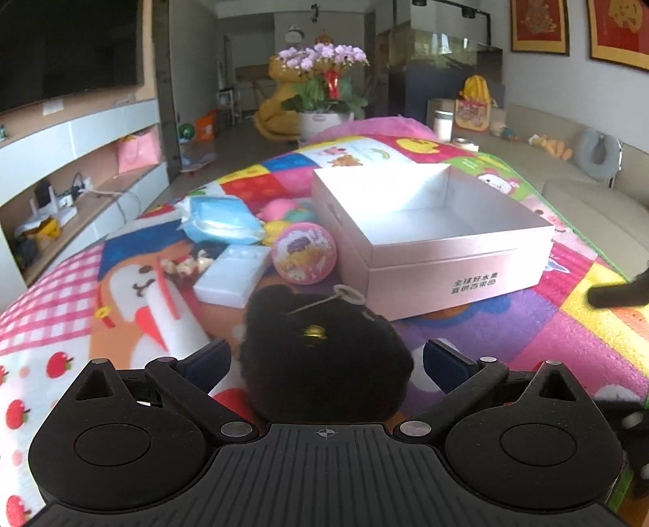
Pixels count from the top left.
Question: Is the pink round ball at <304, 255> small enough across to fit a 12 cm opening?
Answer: yes

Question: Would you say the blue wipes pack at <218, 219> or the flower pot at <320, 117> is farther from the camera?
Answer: The flower pot.

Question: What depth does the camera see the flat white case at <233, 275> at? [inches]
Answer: I'd say 10.1 in.

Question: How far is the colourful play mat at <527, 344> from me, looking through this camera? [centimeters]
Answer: 20.3 cm, roughly.

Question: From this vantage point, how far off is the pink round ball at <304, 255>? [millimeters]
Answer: Roughly 261 mm.

